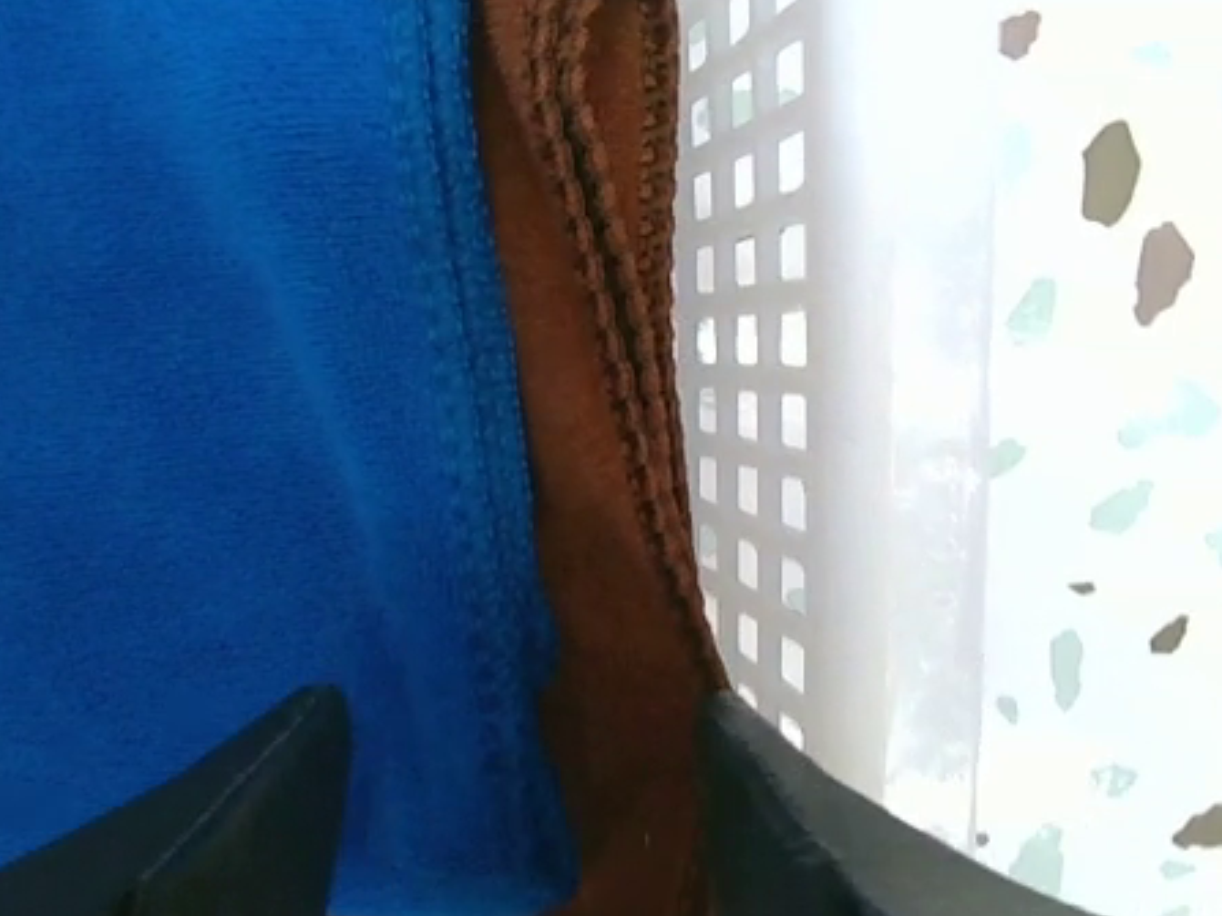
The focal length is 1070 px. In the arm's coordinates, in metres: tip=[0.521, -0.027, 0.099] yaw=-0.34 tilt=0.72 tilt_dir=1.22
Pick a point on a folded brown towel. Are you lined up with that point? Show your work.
Folded brown towel: at (602, 414)
Going straight down, the gripper lands at: (519, 706)
Offset right in the picture: about 0.011 m
Offset up in the picture: about 0.040 m
Picture right, in the arm's axes = (cos(yaw), sin(yaw)) = (cos(-0.34), sin(-0.34)) = (0.943, -0.333)
Picture up, in the arm's axes = (-sin(yaw), cos(yaw)) = (0.333, 0.943)
Move = offset right * picture right + offset up * picture up = 0.011 * (0.943, -0.333) + 0.040 * (0.333, 0.943) = (0.024, 0.034) m
Target = tip + move = (0.521, -0.027) + (0.024, 0.034) = (0.545, 0.007) m
Length of the move = sqrt(0.024^2 + 0.034^2) = 0.042 m
Lined up (within 0.02 m)? 0.042 >= 0.02, so no
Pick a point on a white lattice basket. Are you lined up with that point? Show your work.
White lattice basket: at (780, 277)
Going straight down, the gripper lands at: (519, 706)
Offset right in the picture: about 0.032 m
Offset up in the picture: about 0.058 m
Picture right, in the arm's axes = (cos(yaw), sin(yaw)) = (cos(-0.34), sin(-0.34)) = (0.943, -0.333)
Picture up, in the arm's axes = (-sin(yaw), cos(yaw)) = (0.333, 0.943)
Move = offset right * picture right + offset up * picture up = 0.032 * (0.943, -0.333) + 0.058 * (0.333, 0.943) = (0.049, 0.044) m
Target = tip + move = (0.521, -0.027) + (0.049, 0.044) = (0.570, 0.017) m
Length of the move = sqrt(0.049^2 + 0.044^2) = 0.066 m
Lined up (within 0.02 m)? 0.066 >= 0.02, so no
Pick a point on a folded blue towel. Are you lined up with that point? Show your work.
Folded blue towel: at (42, 359)
Going straight down, the gripper lands at: (519, 706)
Offset right in the picture: about -0.068 m
Offset up in the picture: about 0.047 m
Picture right, in the arm's axes = (cos(yaw), sin(yaw)) = (cos(-0.34), sin(-0.34)) = (0.943, -0.333)
Picture up, in the arm's axes = (-sin(yaw), cos(yaw)) = (0.333, 0.943)
Move = offset right * picture right + offset up * picture up = -0.068 * (0.943, -0.333) + 0.047 * (0.333, 0.943) = (-0.048, 0.067) m
Target = tip + move = (0.521, -0.027) + (-0.048, 0.067) = (0.473, 0.040) m
Length of the move = sqrt((-0.048)^2 + 0.067^2) = 0.082 m
Lined up (within 0.02 m)? 0.082 >= 0.02, so no
